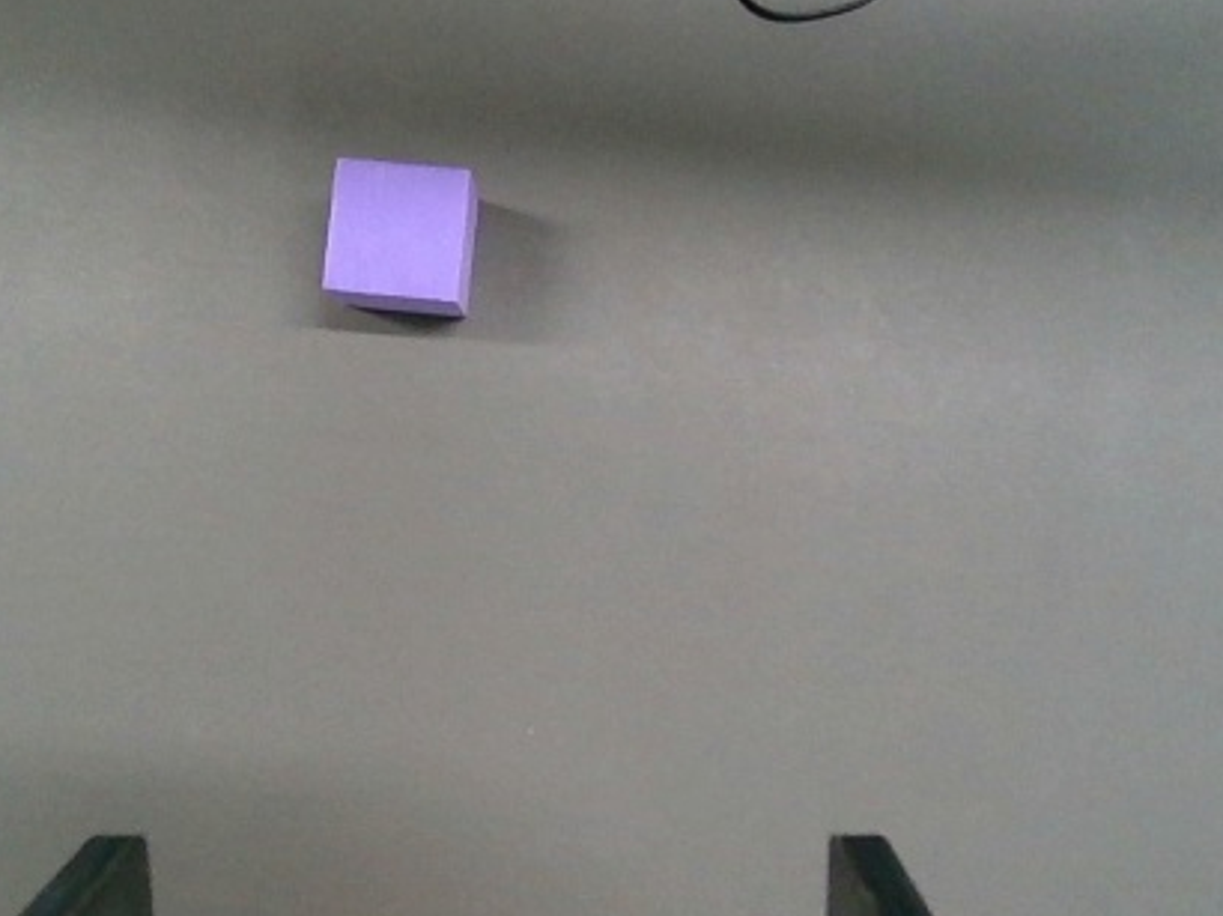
grip width for the purple block:
0.064 metres.
camera-to-purple block distance:
0.522 metres.
